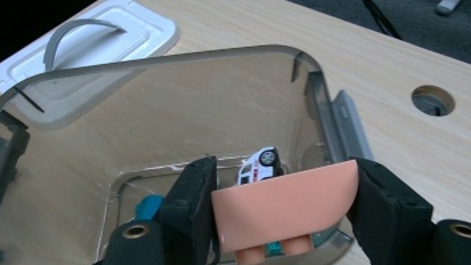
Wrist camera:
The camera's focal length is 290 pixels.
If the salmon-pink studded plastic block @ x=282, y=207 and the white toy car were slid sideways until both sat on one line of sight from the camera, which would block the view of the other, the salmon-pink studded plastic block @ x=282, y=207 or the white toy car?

the salmon-pink studded plastic block

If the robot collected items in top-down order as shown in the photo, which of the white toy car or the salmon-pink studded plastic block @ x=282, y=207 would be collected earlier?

the white toy car

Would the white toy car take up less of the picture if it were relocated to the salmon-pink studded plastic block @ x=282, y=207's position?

no

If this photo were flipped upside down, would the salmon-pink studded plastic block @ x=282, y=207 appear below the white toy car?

no

